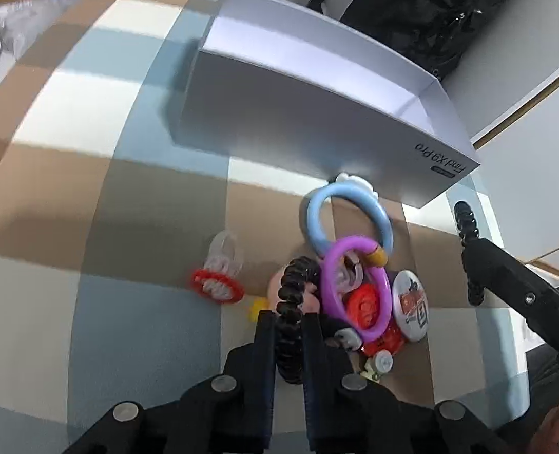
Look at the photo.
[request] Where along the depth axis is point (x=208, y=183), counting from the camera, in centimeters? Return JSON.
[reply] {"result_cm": 16.2}
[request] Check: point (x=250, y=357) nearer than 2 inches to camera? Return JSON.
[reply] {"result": false}
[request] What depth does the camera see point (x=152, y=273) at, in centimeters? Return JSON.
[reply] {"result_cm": 12.9}
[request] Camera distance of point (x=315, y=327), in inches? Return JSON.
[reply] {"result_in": 4.0}
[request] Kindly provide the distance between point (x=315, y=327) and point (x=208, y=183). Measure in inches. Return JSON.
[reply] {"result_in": 3.8}
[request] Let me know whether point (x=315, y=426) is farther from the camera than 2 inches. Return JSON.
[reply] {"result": true}
